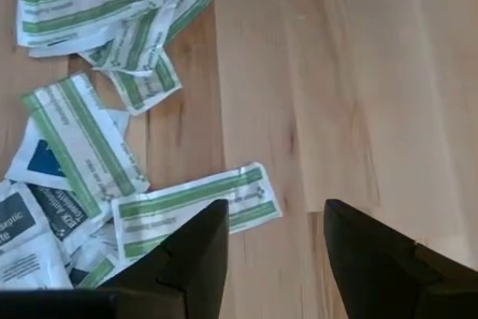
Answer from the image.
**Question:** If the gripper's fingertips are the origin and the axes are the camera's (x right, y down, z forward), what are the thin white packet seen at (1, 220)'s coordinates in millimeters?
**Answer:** (-137, 16, 67)

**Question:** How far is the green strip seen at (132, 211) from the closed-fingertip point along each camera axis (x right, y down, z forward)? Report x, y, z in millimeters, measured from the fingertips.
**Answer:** (-72, 12, 76)

